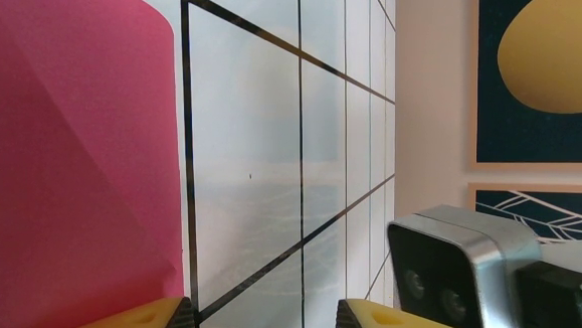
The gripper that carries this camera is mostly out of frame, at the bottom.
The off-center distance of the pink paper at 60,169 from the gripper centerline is 1.6 inches to the left.
